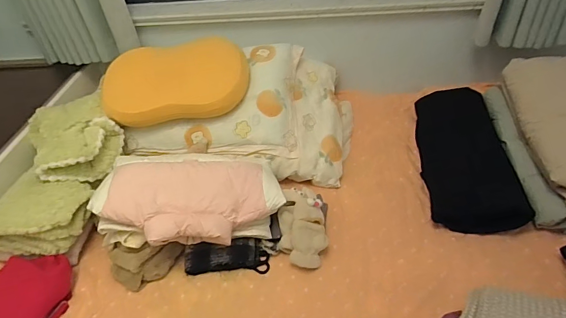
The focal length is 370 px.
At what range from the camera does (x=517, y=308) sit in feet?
2.373

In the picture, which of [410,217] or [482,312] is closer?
[482,312]

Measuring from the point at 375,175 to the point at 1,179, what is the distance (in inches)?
46.70

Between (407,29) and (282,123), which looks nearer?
(282,123)

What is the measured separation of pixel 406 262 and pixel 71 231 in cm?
95.1

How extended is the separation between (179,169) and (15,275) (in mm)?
521

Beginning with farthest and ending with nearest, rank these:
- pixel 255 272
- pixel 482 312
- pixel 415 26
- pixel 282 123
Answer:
1. pixel 415 26
2. pixel 282 123
3. pixel 255 272
4. pixel 482 312

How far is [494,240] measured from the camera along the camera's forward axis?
3.558ft

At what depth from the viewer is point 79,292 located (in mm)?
1053

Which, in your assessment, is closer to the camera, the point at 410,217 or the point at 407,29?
the point at 410,217

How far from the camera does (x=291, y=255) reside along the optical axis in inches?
41.36

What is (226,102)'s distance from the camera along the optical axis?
1.248 metres

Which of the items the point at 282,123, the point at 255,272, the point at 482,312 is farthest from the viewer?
the point at 282,123

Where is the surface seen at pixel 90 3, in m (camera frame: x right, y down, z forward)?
(-0.674, -0.546, 1.303)

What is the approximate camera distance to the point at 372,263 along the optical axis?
106.1 cm

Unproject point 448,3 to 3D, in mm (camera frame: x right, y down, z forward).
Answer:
(577, -541, 1295)

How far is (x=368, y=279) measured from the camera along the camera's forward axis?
102.7cm

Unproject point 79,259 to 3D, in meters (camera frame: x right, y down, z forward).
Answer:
(-0.613, 0.305, 1.123)

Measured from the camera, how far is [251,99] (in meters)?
1.250

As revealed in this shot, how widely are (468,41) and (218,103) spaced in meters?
0.919

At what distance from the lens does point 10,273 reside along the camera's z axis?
39.86 inches

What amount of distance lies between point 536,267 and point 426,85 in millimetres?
777

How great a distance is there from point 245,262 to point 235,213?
13.9cm
